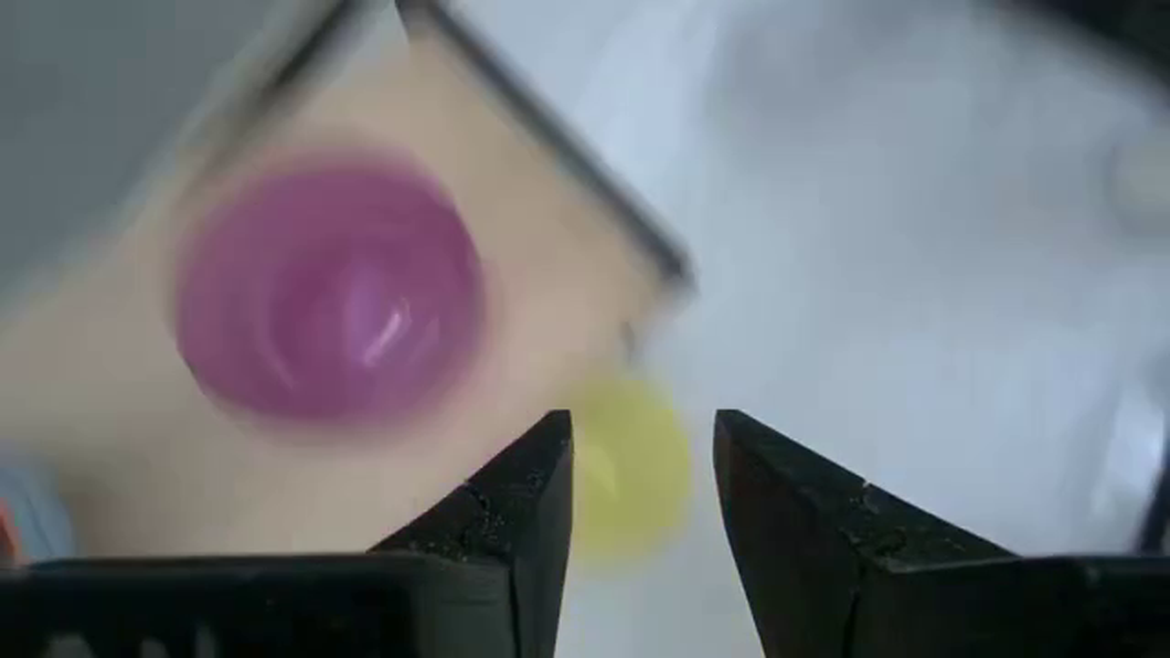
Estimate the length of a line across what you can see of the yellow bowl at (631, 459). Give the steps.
True span ≈ 14.9 cm
Edges: (631, 371), (631, 558)
Span in the image = 558 − 371 = 187 px
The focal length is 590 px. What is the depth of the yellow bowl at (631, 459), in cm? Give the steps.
Depth = focal length × true span ÷ span in the image = 590 × 14.9 ÷ 187 = 47.0 cm
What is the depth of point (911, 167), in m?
0.52
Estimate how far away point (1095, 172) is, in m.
0.53
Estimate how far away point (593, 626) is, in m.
0.46
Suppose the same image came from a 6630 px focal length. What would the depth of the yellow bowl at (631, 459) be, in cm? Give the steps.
Depth = focal length × true span ÷ span in the image = 6630 × 14.9 ÷ 187 = 528.3 cm
